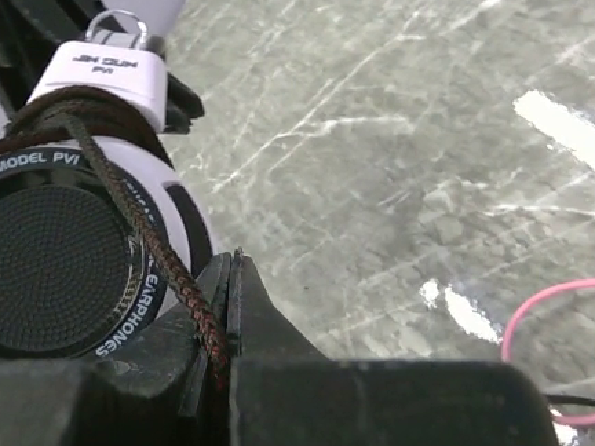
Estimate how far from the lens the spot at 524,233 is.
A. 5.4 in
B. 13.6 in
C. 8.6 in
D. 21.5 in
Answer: B
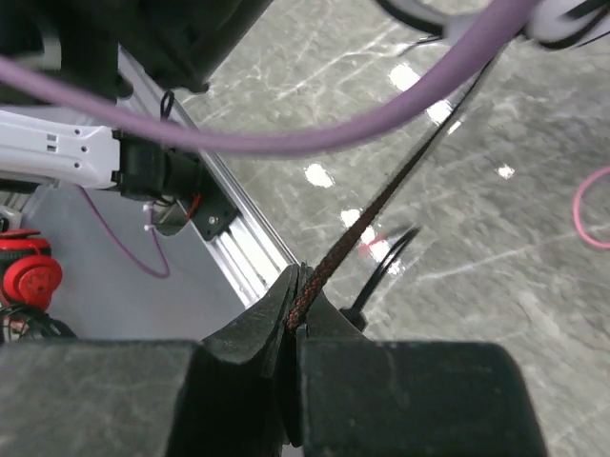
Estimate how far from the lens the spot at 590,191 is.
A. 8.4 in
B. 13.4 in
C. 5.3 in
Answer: B
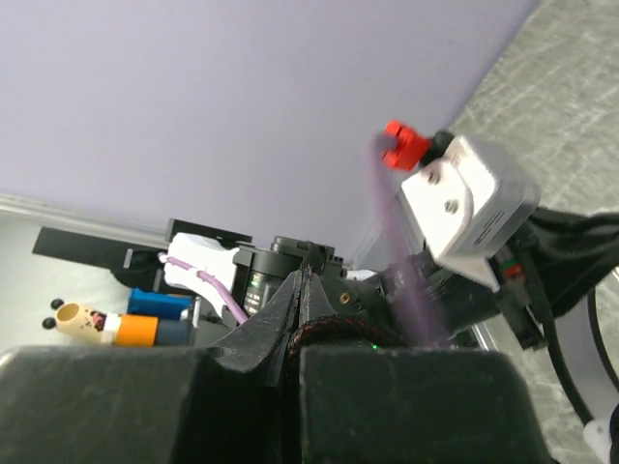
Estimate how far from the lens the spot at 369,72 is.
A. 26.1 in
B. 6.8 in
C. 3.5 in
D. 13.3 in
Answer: A
